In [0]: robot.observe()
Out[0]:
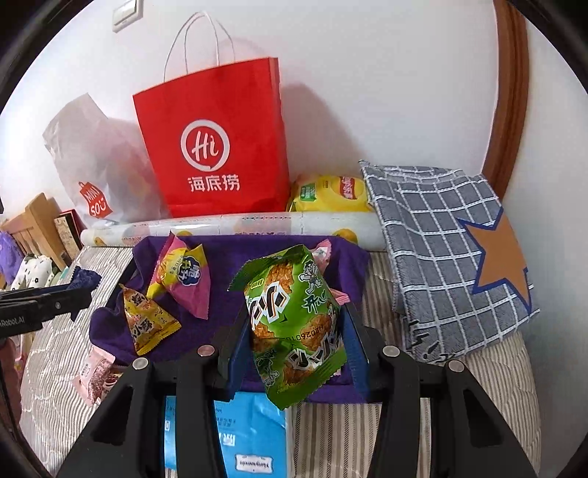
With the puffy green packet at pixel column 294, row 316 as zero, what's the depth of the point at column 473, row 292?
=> 5.5 inches
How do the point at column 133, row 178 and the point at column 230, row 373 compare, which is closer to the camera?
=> the point at column 230, row 373
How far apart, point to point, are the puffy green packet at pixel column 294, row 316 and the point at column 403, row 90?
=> 16.9 inches
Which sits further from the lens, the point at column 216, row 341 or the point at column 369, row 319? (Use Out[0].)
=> the point at column 369, row 319
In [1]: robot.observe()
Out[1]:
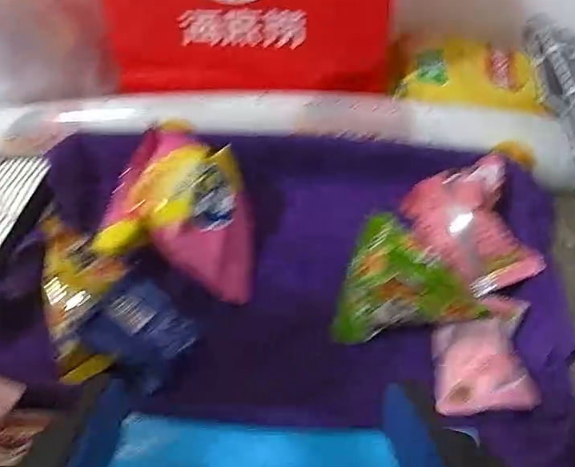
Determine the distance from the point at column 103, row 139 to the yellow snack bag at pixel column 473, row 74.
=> 12.2 inches
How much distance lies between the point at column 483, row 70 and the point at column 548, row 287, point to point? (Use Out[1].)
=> 9.0 inches
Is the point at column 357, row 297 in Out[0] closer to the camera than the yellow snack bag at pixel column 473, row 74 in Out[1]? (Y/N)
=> Y
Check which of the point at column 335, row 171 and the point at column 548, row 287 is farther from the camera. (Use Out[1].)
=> the point at column 335, row 171
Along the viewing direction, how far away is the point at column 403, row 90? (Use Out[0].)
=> 12.0 inches
